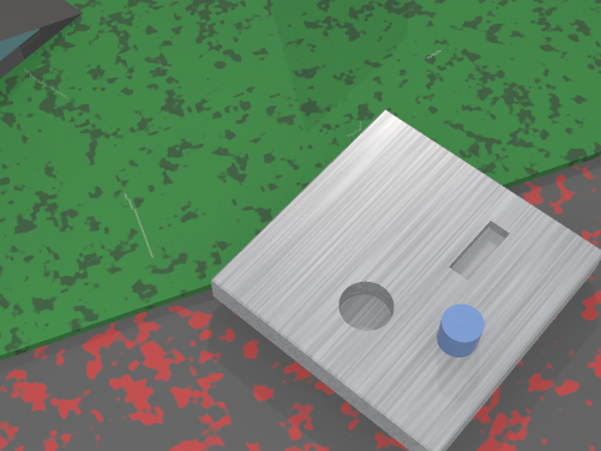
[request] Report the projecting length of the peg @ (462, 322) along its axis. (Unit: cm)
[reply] 0.8
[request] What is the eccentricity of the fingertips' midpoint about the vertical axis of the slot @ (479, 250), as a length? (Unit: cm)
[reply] 9.2
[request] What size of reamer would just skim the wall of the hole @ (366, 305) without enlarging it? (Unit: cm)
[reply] 1.3
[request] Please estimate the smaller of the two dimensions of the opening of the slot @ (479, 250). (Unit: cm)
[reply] 0.6
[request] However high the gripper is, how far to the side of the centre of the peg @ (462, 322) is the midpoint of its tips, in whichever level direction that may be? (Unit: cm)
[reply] 6.8
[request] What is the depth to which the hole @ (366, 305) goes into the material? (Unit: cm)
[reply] 0.7
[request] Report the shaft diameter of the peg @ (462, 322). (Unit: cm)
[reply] 0.9
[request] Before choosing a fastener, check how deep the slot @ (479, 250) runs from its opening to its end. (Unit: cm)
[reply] 0.3
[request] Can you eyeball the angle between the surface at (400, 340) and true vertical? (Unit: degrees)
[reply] 90
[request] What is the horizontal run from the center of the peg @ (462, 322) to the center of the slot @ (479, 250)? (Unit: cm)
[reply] 2.4
